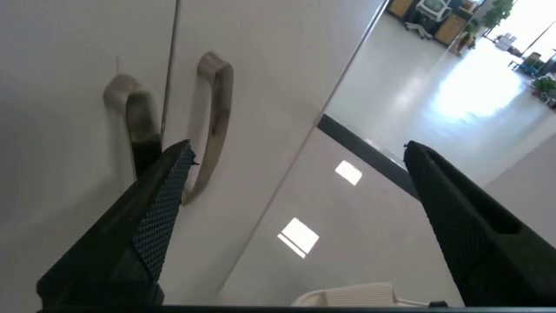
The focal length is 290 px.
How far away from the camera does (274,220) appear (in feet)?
3.38
